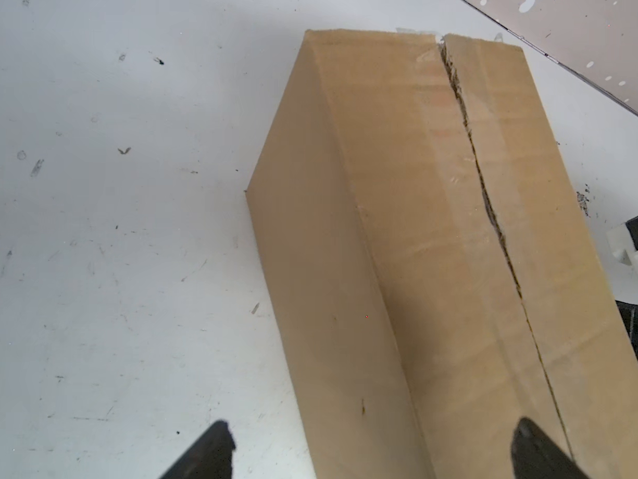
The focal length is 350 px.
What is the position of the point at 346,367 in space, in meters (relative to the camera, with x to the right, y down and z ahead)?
(0.014, 0.055, 0.162)

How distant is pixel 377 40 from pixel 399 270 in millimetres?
93

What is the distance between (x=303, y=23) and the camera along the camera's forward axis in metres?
0.347

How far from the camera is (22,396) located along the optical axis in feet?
0.723

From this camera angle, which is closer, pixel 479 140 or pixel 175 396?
pixel 479 140

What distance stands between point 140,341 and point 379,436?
169mm

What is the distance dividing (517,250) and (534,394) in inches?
2.19

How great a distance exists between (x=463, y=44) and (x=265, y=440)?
256mm

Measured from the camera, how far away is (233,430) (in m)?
0.245

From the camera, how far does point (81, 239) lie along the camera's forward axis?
0.247 m

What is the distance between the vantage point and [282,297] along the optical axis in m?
0.243

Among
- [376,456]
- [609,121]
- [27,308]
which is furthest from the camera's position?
[609,121]

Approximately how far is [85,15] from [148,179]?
125 millimetres

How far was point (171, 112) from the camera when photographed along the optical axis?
28.5 centimetres

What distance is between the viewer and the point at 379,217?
0.127m

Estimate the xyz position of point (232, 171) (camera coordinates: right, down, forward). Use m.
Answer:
(-0.065, -0.050, 0.288)

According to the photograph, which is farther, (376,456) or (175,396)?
(175,396)

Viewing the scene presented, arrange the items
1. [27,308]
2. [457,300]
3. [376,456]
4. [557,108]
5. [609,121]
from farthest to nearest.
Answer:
[609,121], [557,108], [27,308], [376,456], [457,300]

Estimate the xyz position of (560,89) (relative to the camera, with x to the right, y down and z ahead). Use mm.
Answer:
(359, -208, 470)

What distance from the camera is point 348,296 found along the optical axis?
145 mm

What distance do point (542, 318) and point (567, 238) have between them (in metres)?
0.045

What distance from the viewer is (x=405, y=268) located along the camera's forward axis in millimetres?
126

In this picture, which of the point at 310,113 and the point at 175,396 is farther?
the point at 175,396
